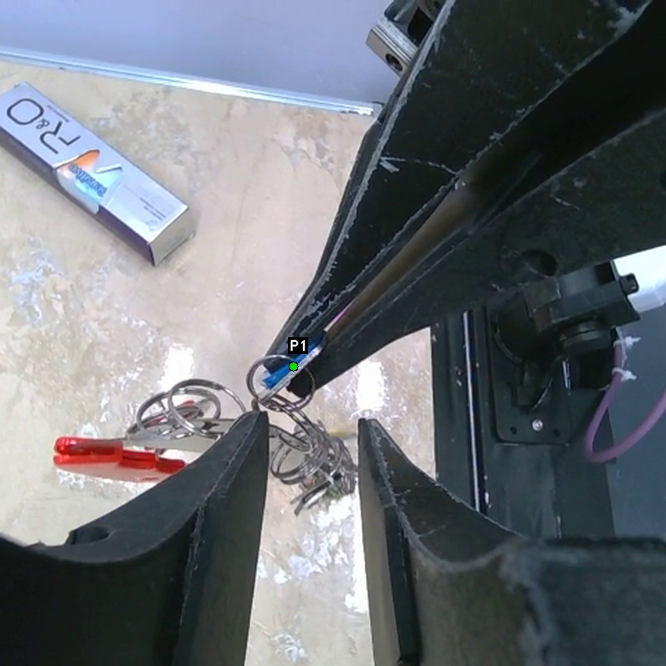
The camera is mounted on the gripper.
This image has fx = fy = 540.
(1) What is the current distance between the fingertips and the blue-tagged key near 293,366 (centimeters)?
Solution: about 1.8 centimetres
